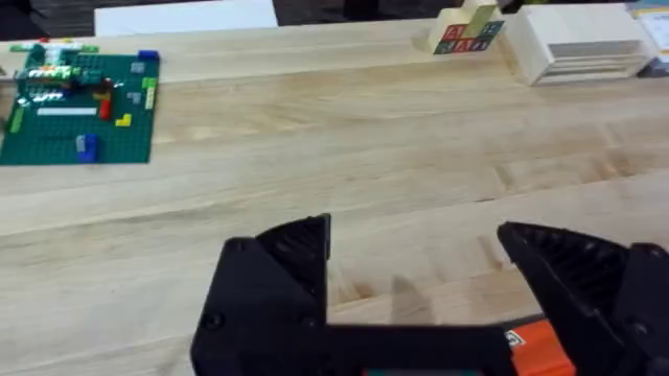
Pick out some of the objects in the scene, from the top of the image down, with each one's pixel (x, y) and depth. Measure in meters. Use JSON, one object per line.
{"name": "white board", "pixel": [221, 15], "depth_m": 0.928}
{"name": "wooden alphabet block", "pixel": [473, 26], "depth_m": 0.545}
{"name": "light wooden box", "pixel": [547, 44], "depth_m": 0.547}
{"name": "blue lego brick", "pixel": [142, 54], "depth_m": 0.512}
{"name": "orange object", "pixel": [105, 111], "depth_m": 0.467}
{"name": "green lego baseplate", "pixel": [43, 126], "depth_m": 0.459}
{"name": "blue lego brick", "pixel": [87, 144], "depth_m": 0.446}
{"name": "orange object", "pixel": [536, 350], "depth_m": 0.356}

